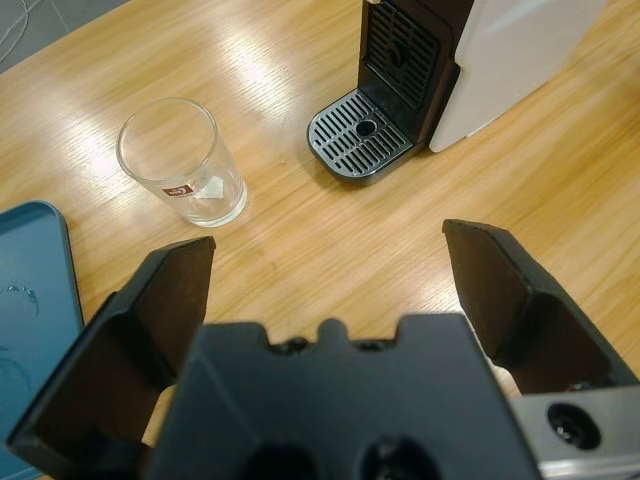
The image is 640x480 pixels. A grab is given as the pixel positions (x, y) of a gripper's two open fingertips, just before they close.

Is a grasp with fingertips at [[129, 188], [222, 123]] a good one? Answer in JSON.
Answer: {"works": true}

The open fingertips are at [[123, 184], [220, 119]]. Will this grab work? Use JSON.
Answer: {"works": true}

